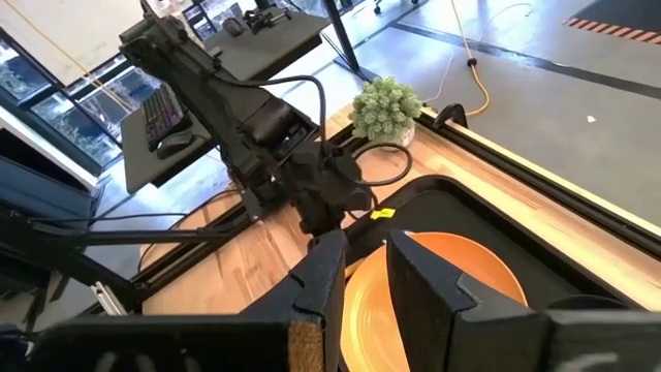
Input: Need the farther of point (558, 27) and point (594, 285) from the camera.
Output: point (558, 27)
Input: What's the distance to point (244, 20) from the camera position? Give it in meters. No need to be exact.
Output: about 1.3 metres
Input: Find the distance between point (216, 33) and the camera. Give it in meters. No need to be exact.
Output: about 1.4 metres
Input: Which is the far one, point (310, 289) or point (623, 185)?
Output: point (623, 185)
Input: Compute the depth of point (575, 116) in camera coordinates. Give it in meters. No need to be exact.
Output: about 1.7 metres
